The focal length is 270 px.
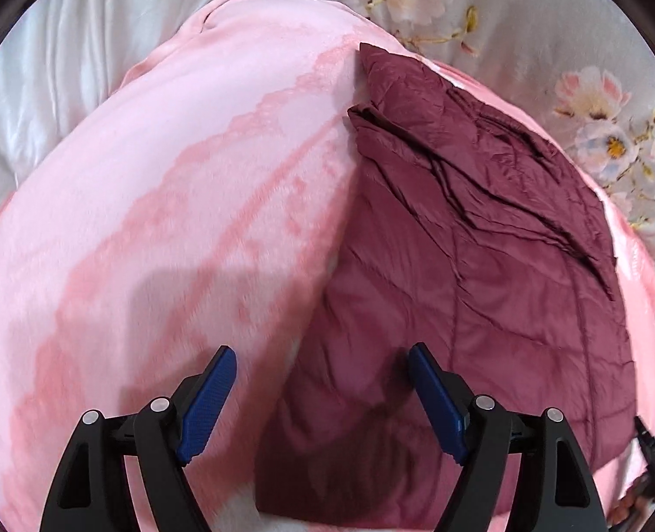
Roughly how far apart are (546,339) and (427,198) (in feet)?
0.427

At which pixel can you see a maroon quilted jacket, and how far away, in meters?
[474,266], 0.151 meters

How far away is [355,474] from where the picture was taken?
8.6cm

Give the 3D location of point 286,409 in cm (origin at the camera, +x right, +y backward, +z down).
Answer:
(-1.7, -9.9, 5.9)

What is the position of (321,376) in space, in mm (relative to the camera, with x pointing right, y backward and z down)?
(-2, -107, 46)

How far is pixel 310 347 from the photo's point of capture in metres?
0.114

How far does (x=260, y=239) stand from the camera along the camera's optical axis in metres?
0.139

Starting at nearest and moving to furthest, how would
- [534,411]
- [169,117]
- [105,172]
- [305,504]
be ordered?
1. [305,504]
2. [534,411]
3. [105,172]
4. [169,117]

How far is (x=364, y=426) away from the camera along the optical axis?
0.322 ft

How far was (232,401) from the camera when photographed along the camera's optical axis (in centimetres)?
9.7

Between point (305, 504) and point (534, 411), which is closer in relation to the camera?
point (305, 504)

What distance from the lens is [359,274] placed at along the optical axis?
0.432 ft

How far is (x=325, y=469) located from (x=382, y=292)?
0.281 feet

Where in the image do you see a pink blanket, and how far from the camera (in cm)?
(170,206), 13.6 cm

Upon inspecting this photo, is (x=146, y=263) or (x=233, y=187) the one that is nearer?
(x=146, y=263)

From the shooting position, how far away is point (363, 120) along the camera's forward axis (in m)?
0.196

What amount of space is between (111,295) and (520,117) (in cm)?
69.8

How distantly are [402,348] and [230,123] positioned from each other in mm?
207

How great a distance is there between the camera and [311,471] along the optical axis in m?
0.085
